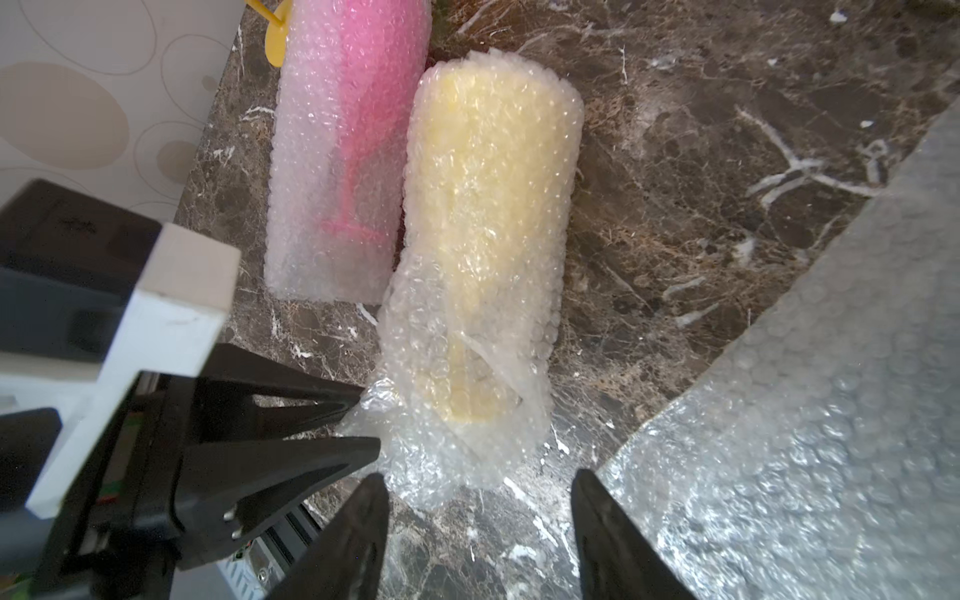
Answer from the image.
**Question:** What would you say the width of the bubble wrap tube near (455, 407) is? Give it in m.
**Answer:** 0.092 m

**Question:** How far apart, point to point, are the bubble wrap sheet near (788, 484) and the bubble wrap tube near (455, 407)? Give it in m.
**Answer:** 0.169 m

